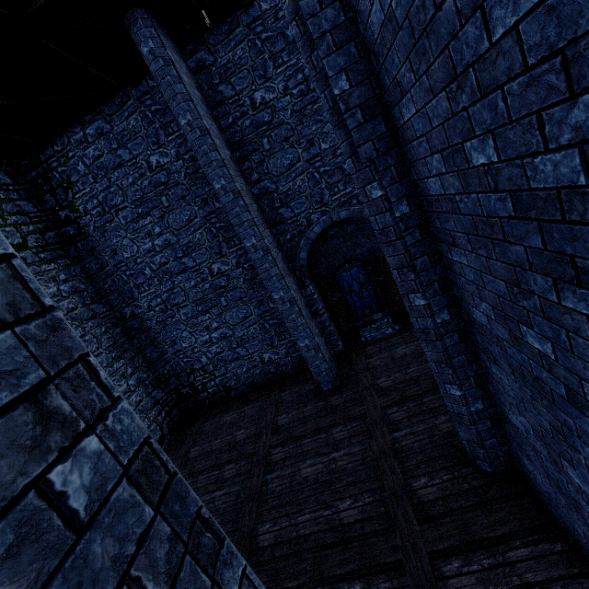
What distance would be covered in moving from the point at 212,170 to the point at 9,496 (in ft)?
23.2

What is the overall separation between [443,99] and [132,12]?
7.28 meters

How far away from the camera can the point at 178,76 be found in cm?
641

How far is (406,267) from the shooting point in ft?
12.2

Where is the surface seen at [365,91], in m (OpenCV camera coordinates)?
(0.76, -2.17, 3.14)

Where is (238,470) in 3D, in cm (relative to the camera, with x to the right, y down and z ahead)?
(-137, 433, 723)

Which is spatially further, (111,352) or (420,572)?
(111,352)

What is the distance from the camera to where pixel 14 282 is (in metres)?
0.90

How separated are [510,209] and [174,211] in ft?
29.2

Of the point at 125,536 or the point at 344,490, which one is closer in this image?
the point at 125,536

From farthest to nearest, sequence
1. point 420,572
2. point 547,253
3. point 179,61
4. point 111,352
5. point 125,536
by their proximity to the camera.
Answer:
point 111,352 → point 179,61 → point 420,572 → point 547,253 → point 125,536

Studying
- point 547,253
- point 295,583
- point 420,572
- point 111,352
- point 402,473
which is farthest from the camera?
point 111,352

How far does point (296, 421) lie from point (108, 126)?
32.2 feet

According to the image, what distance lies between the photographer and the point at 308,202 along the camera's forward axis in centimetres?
859

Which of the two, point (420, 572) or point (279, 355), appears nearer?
point (420, 572)

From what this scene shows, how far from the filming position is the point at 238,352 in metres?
10.2

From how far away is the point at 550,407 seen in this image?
2543 mm

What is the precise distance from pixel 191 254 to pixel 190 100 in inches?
166

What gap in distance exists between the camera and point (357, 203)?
8.50m

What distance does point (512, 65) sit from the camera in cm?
140

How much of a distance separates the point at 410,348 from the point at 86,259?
10.5 meters

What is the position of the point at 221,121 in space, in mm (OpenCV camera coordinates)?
(-2019, -4761, 8125)

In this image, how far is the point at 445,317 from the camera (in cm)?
384
